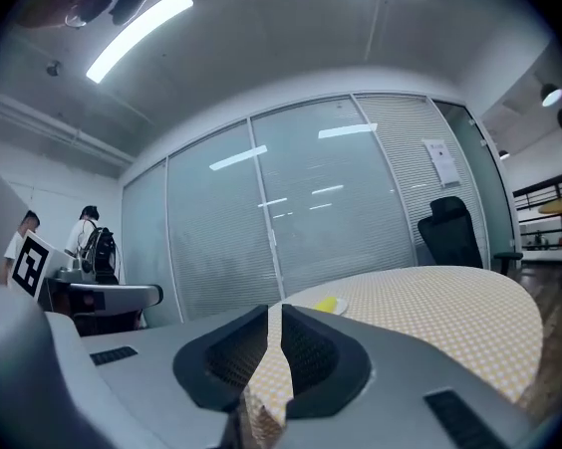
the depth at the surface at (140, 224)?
Approximately 141.0 cm

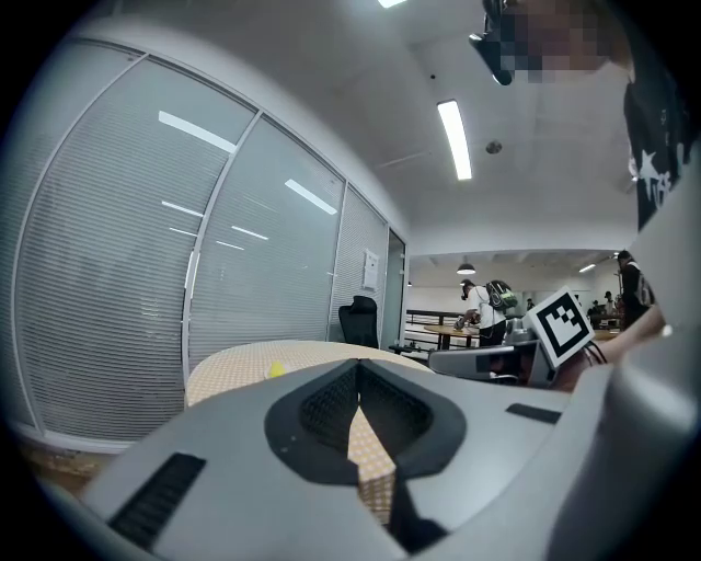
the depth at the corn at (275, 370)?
Approximately 50.6 cm

